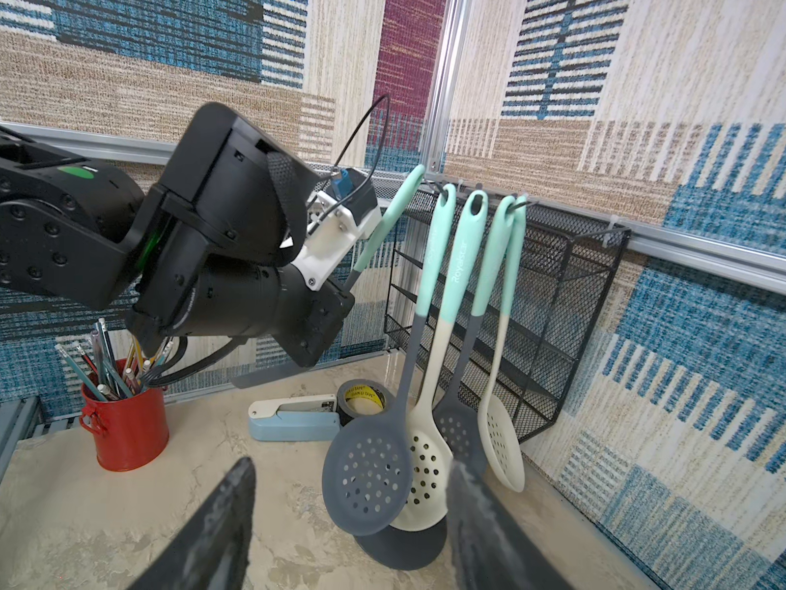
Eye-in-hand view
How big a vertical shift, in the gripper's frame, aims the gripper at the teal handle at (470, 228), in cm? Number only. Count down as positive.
-1
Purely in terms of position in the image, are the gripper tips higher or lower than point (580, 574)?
higher
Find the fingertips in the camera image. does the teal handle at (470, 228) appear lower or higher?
higher
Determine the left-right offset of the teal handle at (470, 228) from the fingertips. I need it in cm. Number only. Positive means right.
+9
